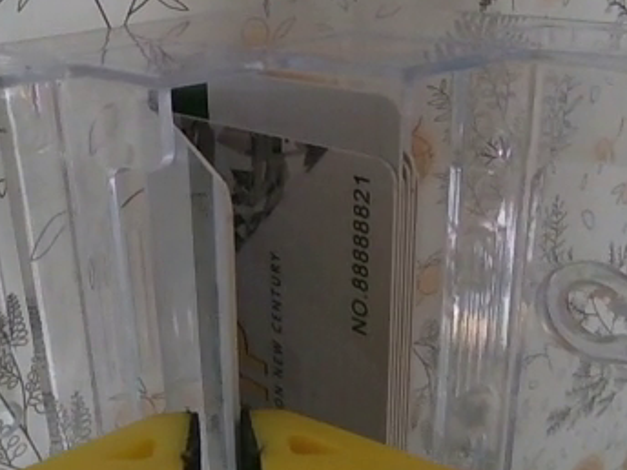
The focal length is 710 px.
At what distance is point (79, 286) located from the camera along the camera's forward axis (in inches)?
6.03

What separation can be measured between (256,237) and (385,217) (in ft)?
0.083

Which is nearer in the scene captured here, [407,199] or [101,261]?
[407,199]

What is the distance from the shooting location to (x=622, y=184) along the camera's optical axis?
0.307 meters

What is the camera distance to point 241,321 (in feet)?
0.407

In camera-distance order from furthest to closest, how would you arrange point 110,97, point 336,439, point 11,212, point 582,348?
point 582,348 > point 11,212 > point 110,97 > point 336,439

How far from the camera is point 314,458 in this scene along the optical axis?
0.260 feet

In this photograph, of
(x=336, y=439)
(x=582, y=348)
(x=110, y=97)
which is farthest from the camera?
(x=582, y=348)

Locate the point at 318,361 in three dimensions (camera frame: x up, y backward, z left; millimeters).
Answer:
(-20, -115, 0)

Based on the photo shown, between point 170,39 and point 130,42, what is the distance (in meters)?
0.011

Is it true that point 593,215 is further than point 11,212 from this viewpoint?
Yes

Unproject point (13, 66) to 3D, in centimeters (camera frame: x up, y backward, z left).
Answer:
(3.1, -12.2, 5.4)

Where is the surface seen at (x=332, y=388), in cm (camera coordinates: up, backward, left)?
(-2.4, -11.5, -0.3)

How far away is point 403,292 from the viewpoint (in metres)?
0.103

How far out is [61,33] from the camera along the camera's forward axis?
0.440 feet

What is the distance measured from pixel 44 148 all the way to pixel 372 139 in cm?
7.5

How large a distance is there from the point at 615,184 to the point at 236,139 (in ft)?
0.769

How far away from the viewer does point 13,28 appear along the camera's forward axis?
0.420 ft

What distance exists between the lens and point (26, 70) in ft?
0.394

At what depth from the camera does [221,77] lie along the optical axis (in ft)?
0.345

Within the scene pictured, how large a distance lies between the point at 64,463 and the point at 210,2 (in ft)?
0.361

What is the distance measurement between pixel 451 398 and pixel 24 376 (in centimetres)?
16.3

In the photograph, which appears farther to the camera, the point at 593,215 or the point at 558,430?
the point at 558,430
